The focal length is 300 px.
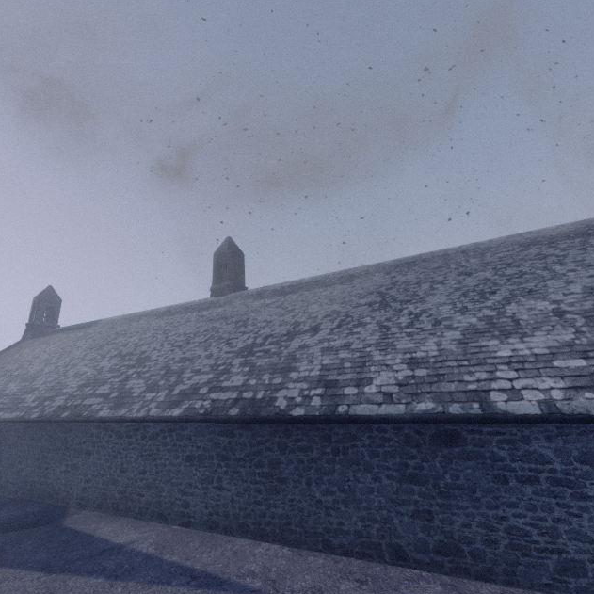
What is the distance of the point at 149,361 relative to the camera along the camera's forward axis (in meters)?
13.5

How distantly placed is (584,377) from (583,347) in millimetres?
928

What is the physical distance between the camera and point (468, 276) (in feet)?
35.5

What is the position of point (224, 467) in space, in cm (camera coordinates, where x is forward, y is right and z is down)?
(833, -200, 472)

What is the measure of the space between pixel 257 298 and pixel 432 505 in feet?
40.1

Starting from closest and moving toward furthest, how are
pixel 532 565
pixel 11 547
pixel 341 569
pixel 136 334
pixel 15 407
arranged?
pixel 532 565
pixel 341 569
pixel 11 547
pixel 15 407
pixel 136 334

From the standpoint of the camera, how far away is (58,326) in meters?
26.5

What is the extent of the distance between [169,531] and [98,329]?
16742 millimetres

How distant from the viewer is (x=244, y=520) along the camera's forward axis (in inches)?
305

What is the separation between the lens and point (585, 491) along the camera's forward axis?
207 inches

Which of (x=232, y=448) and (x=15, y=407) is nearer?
(x=232, y=448)

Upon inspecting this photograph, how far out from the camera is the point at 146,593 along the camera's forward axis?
5.73 m

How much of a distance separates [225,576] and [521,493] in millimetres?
6004

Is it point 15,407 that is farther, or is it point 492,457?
point 15,407

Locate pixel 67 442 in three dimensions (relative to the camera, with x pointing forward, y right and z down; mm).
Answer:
(11329, -8609, 5494)

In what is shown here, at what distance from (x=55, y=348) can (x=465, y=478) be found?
78.0 feet

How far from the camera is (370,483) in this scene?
6.72 metres

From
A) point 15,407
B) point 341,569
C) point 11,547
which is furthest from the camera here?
point 15,407

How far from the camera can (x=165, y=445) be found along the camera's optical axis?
9372mm

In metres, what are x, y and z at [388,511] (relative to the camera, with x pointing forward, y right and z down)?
(6.45, 1.95, 4.60)

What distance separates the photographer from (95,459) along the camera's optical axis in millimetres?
10498

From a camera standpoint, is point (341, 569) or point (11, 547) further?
point (11, 547)

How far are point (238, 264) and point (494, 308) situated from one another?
14312 mm
